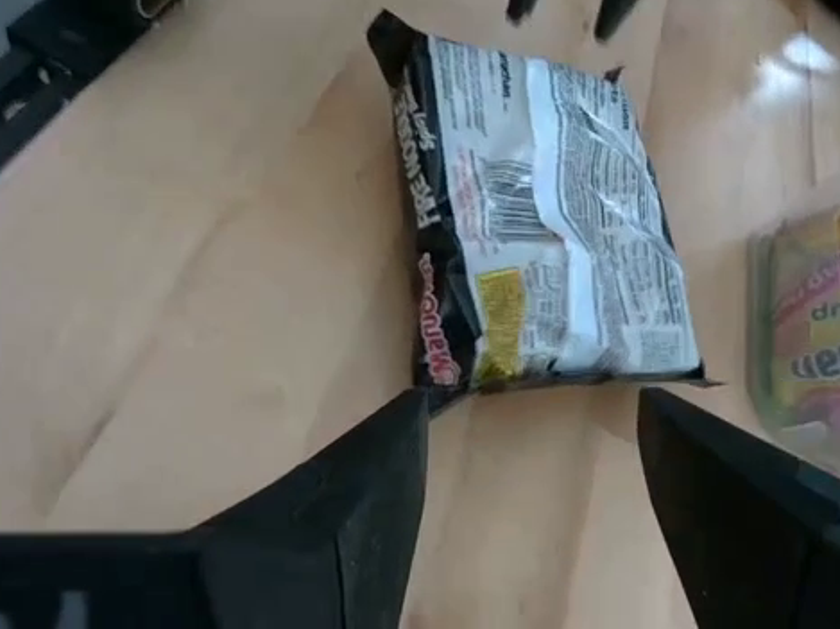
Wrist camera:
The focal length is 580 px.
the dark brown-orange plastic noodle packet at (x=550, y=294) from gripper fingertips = 7cm.
